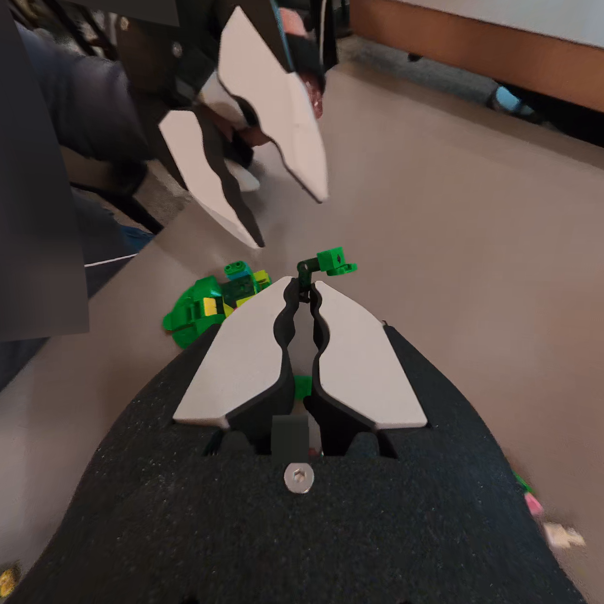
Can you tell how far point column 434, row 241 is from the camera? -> 198 mm.
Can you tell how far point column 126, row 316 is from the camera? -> 241 mm.
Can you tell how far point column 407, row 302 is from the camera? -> 188 mm.
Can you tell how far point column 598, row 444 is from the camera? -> 141 mm.
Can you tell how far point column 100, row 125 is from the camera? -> 280 mm.
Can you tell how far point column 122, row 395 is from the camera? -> 216 mm.
